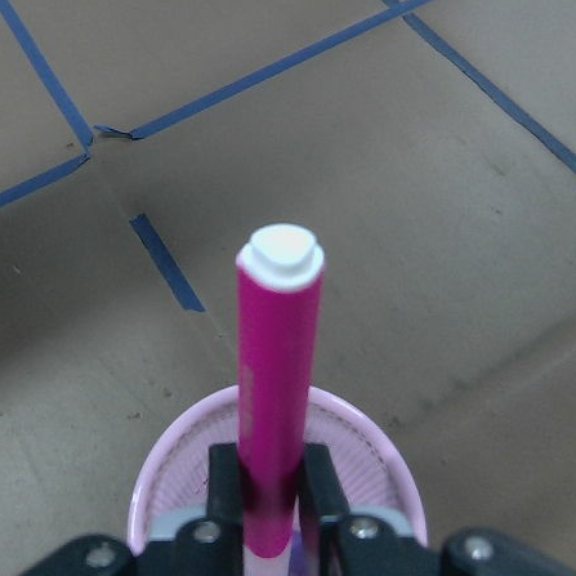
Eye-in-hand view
the pink pen at 276,384 offset above or below gripper aim (wrist camera) - up by 4.0 cm
